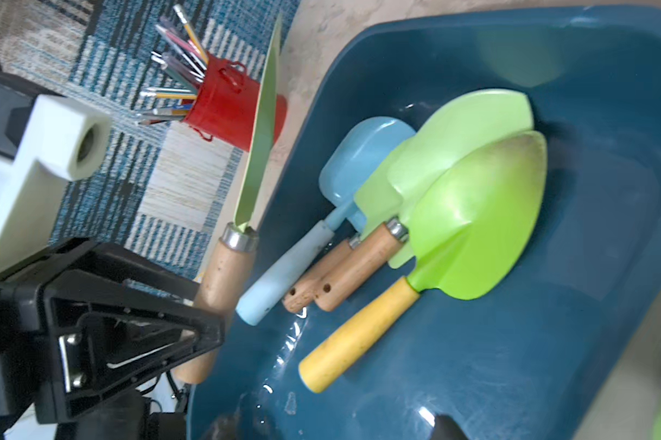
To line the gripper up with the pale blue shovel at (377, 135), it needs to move 3.3 centimeters to the right.
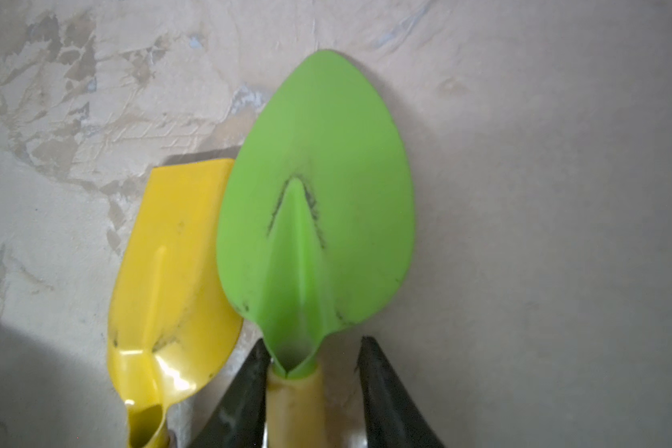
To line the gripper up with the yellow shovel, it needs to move 4.9 centimeters to the left.
